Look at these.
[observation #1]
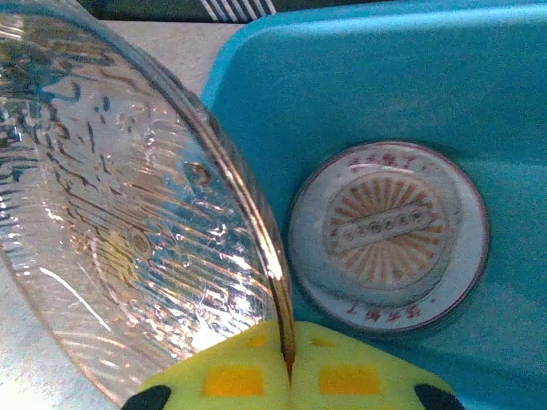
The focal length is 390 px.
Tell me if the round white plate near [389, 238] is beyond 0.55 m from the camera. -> No
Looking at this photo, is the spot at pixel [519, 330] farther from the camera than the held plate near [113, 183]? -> Yes
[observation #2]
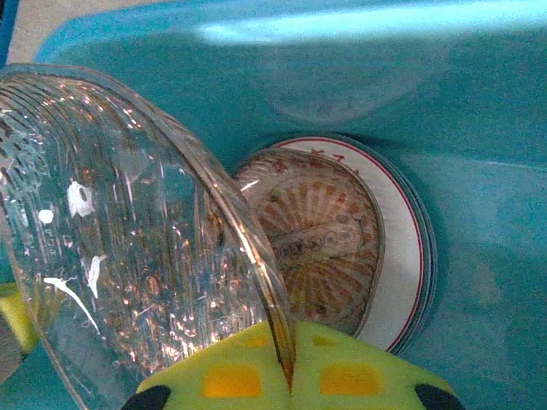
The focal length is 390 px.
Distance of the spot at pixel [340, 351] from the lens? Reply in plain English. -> The distance between the lens and the spot at pixel [340, 351] is 0.075 m.
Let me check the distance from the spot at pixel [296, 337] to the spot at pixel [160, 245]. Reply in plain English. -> The distance from the spot at pixel [296, 337] to the spot at pixel [160, 245] is 0.076 m.
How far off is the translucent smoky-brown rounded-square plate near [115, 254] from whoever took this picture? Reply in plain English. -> From where the picture was taken, the translucent smoky-brown rounded-square plate near [115, 254] is about 0.153 m away.
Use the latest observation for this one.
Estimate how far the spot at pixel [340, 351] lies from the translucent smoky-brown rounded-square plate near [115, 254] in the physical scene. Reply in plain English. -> The estimated distance from the spot at pixel [340, 351] to the translucent smoky-brown rounded-square plate near [115, 254] is 0.108 m.
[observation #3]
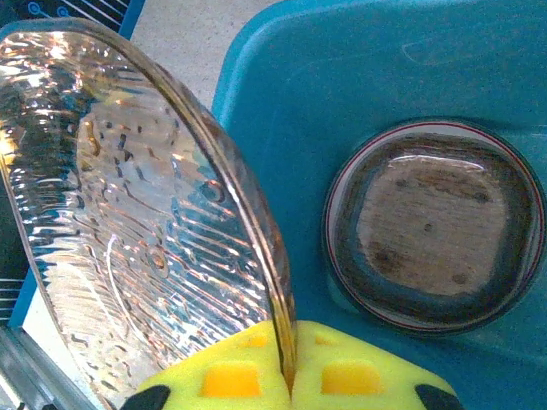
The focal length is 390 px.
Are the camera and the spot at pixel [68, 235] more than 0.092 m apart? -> Yes
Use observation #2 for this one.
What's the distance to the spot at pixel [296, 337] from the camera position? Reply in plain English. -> The distance from the camera to the spot at pixel [296, 337] is 0.080 m.
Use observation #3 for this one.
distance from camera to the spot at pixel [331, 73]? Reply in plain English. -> As far as I can tell, the spot at pixel [331, 73] is 0.292 m from the camera.
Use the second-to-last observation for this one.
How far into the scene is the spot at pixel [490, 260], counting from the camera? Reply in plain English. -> Looking through the camera, the spot at pixel [490, 260] is about 0.252 m away.
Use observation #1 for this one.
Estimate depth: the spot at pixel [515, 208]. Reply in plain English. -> The distance between the lens and the spot at pixel [515, 208] is 0.336 m.
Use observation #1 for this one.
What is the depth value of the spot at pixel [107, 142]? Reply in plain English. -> The spot at pixel [107, 142] lies at roughly 0.119 m from the camera.
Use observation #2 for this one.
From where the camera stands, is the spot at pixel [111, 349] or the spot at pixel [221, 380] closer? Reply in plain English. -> Between the spot at pixel [111, 349] and the spot at pixel [221, 380], the one closer to the camera is the spot at pixel [221, 380].
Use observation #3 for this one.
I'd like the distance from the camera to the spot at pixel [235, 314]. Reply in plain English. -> The estimated depth of the spot at pixel [235, 314] from the camera is 0.134 m.
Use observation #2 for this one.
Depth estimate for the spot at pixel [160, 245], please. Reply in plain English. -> The camera is separated from the spot at pixel [160, 245] by 0.141 m.
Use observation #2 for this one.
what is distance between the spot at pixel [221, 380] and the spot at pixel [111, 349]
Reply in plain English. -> The distance from the spot at pixel [221, 380] to the spot at pixel [111, 349] is 0.113 m.
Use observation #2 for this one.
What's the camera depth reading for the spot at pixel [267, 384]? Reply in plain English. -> From the lens, the spot at pixel [267, 384] is about 0.065 m away.
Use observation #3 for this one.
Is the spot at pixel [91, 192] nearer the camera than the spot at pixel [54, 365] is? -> Yes
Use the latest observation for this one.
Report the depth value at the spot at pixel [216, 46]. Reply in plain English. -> The range from the camera to the spot at pixel [216, 46] is 0.552 m.
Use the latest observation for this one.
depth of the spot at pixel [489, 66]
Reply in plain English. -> As far as I can tell, the spot at pixel [489, 66] is 0.244 m from the camera.
